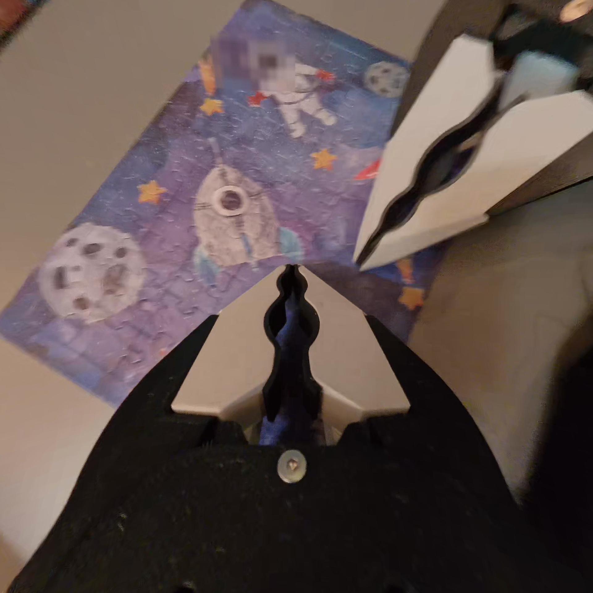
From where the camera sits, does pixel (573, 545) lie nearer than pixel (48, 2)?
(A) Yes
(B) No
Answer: A
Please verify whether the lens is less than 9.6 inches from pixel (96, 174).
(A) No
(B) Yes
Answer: B
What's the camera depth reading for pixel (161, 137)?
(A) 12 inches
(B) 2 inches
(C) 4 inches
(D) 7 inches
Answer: D
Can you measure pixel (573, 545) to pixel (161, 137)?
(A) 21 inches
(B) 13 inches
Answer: B
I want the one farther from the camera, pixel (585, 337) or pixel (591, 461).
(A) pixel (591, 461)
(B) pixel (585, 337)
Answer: B
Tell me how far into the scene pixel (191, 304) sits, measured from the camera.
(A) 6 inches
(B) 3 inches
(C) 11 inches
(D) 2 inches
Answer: A
